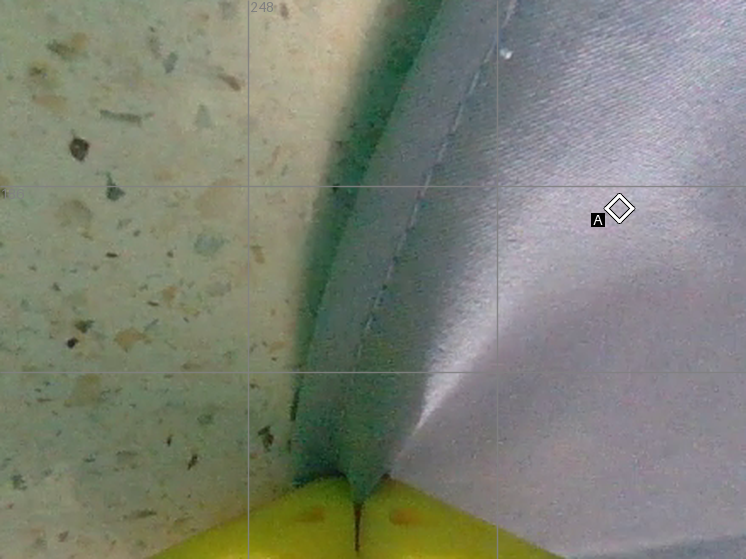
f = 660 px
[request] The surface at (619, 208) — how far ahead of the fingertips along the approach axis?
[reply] Around 1.2 cm forward.
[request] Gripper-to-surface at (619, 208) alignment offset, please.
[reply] About 3.3 cm right and 4.2 cm up.
